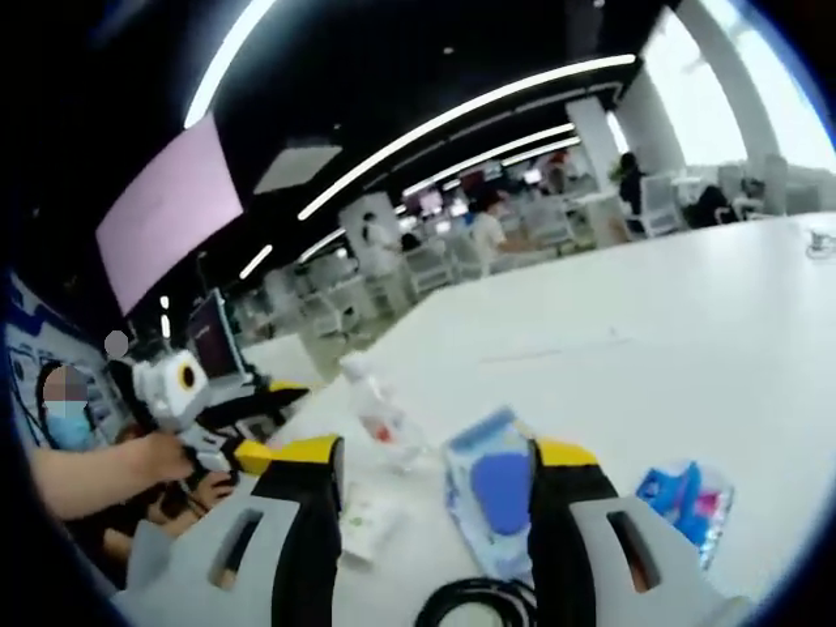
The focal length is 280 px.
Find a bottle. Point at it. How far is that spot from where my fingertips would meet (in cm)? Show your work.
Where the fingertips would meet: pixel (454, 431), depth ≈ 12.8 cm
Bottle: pixel (384, 421), depth ≈ 30.9 cm
Ahead = object depth - fingertip depth = 30.9 - 12.8 = 18.1 cm
Right of the fingertips ≈ -6.7 cm
Down from the fingertips ≈ 6.6 cm
Distance = sqrt(ahead^2 + right^2 + down^2) = sqrt(18.1^2 + (-6.7)^2 + 6.6^2) = 20.4 cm
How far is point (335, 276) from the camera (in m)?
4.901
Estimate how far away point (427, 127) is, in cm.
335.8
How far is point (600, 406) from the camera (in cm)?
29.5
